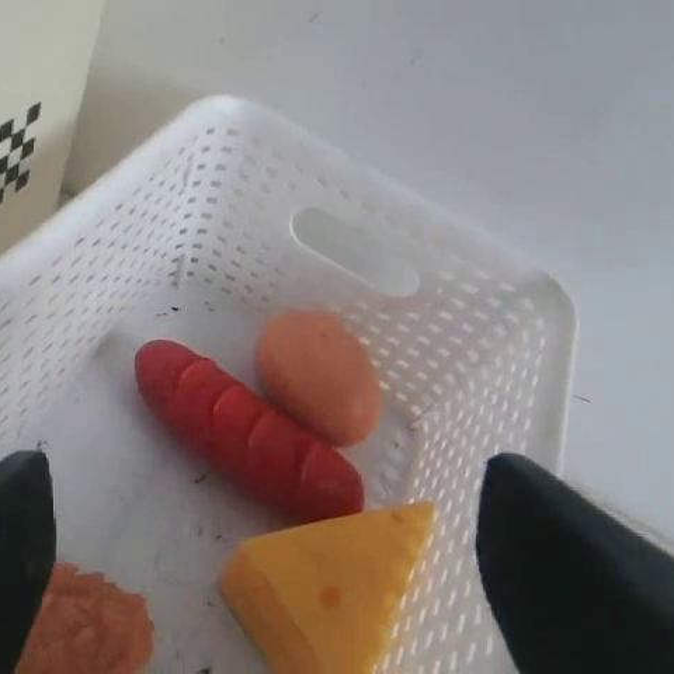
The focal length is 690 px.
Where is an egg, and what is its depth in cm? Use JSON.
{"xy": [318, 375], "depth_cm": 26.3}
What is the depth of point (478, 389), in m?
0.256
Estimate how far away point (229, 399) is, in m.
0.237
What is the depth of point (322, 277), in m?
0.275
